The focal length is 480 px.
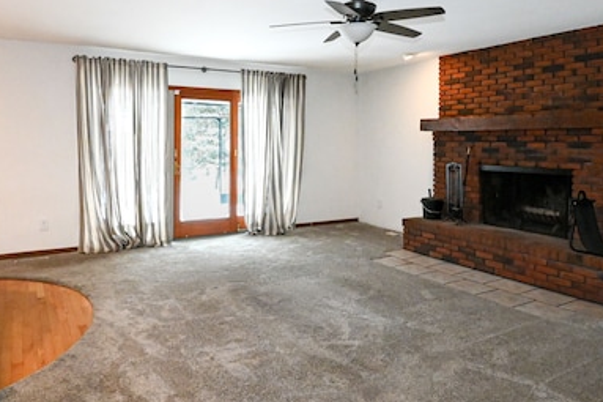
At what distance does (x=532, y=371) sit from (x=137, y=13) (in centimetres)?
390

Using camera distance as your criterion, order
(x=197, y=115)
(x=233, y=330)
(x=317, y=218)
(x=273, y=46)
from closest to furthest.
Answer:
(x=233, y=330) < (x=273, y=46) < (x=197, y=115) < (x=317, y=218)

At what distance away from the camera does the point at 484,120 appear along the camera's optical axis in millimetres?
5165

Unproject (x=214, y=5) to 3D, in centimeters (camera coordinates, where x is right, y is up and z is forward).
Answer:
(-69, 156, 373)

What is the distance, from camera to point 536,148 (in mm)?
5008

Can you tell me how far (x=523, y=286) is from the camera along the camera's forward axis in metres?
4.46

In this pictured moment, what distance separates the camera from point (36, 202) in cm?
531

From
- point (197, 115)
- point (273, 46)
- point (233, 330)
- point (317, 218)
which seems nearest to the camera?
point (233, 330)

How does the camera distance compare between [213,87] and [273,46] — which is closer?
[273,46]

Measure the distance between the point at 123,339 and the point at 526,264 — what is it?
3.52m

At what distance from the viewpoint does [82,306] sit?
3.92 m

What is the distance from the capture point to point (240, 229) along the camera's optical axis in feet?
22.2

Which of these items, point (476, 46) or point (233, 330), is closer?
point (233, 330)

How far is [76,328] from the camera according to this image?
137 inches

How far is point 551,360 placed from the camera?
2.98 metres

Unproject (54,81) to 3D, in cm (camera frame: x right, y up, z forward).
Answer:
(-277, 134, 525)

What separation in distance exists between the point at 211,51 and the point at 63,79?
169cm

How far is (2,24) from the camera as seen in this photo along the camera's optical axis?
4.31 metres

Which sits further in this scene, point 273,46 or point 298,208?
point 298,208

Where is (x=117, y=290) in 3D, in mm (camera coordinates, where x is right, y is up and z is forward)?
(-1599, -768, 4205)

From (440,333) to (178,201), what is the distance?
3.91 m

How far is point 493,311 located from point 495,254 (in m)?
1.14

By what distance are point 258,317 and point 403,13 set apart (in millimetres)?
2358
